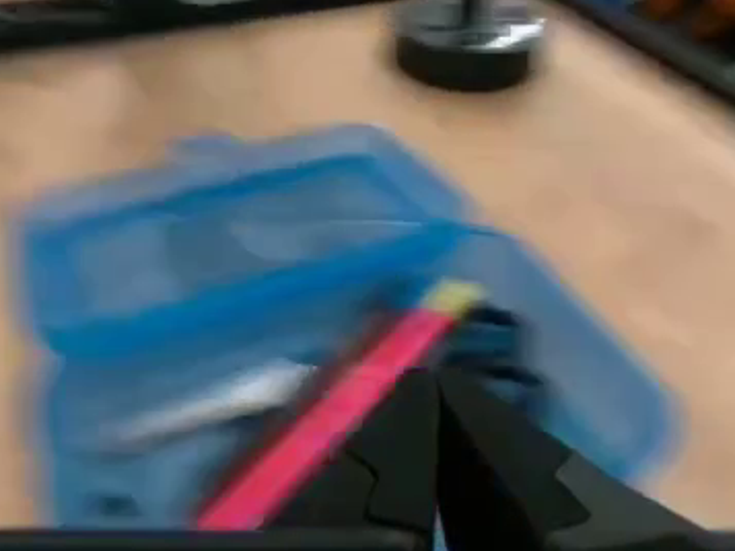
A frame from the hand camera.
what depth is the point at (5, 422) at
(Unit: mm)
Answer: 270 mm.
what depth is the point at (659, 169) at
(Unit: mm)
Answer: 425 mm.
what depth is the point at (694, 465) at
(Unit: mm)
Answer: 267 mm.
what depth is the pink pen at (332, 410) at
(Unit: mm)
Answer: 263 mm.
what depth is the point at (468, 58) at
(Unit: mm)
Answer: 482 mm.
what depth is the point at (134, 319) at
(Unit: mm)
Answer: 285 mm.
